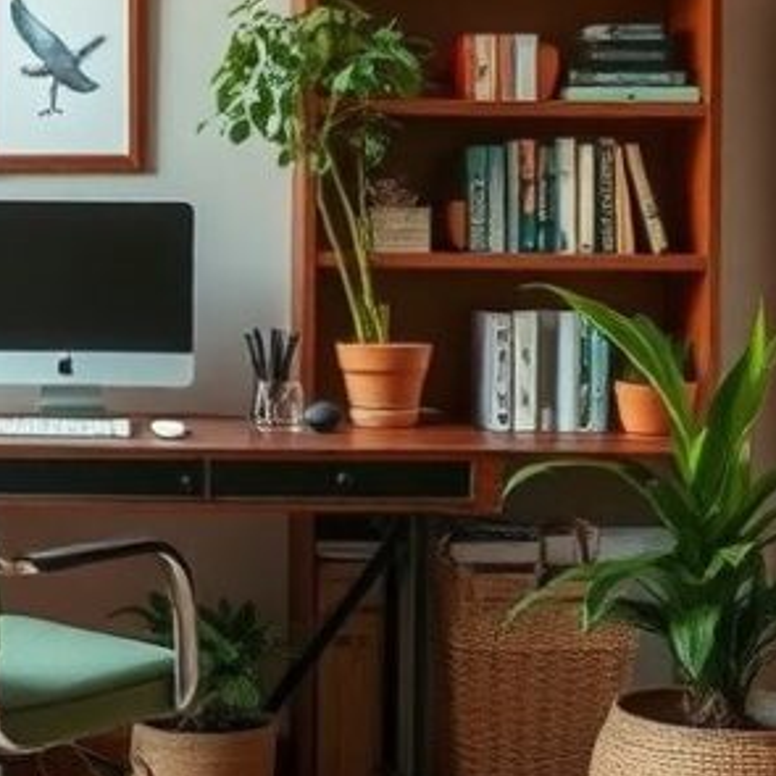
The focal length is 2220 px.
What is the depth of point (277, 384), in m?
4.02
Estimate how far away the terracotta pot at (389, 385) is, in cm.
400.4
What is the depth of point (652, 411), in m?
4.04
